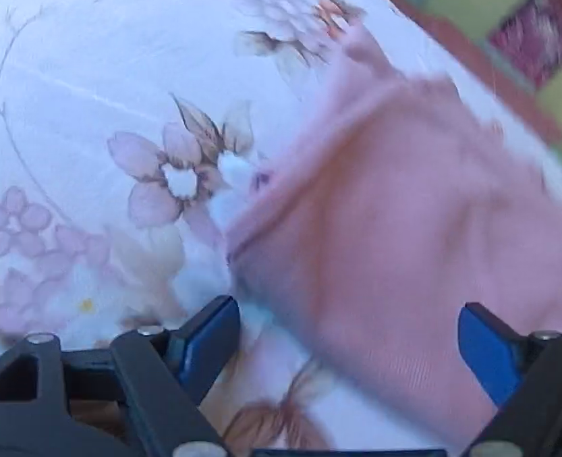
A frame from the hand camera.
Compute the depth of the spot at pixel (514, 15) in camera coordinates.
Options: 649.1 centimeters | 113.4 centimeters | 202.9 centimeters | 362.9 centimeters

202.9 centimeters

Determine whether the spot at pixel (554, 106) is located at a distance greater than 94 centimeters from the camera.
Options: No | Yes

Yes

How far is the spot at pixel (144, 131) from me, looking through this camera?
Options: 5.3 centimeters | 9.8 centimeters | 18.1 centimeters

18.1 centimeters

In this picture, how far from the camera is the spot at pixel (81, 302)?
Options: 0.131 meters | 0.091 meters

0.131 meters

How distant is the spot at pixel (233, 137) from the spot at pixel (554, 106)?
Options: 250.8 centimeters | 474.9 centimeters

250.8 centimeters

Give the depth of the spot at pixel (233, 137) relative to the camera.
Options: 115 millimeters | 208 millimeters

208 millimeters

